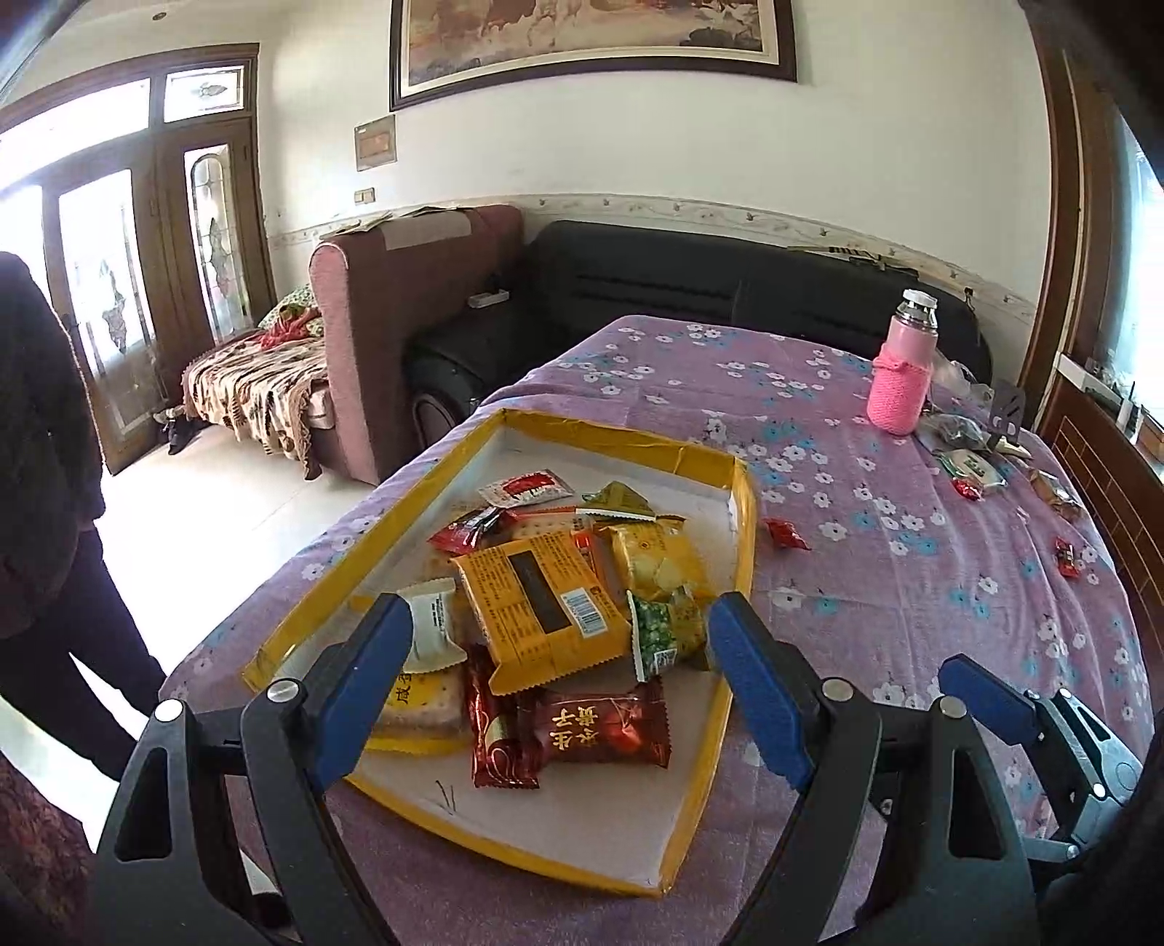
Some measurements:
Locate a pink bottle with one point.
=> (x=901, y=379)
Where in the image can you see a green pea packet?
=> (x=666, y=629)
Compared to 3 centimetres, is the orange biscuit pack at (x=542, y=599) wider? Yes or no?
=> yes
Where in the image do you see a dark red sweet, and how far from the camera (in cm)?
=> (x=599, y=728), 18.4 centimetres
